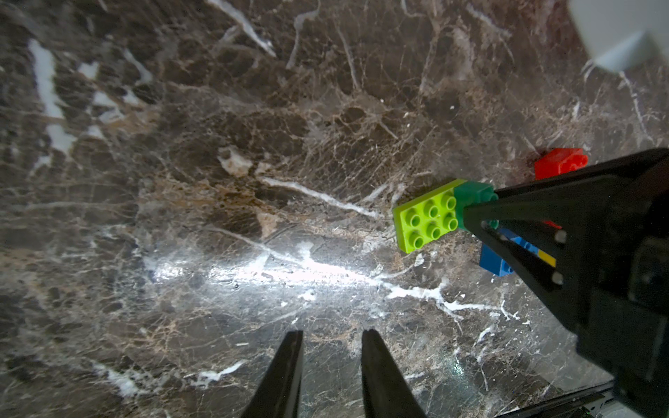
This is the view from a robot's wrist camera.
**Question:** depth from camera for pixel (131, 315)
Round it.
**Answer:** 5 inches

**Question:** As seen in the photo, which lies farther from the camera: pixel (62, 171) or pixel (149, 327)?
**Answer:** Pixel (149, 327)

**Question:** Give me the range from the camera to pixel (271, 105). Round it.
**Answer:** 5 inches

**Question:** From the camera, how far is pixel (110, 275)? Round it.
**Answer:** 5 inches

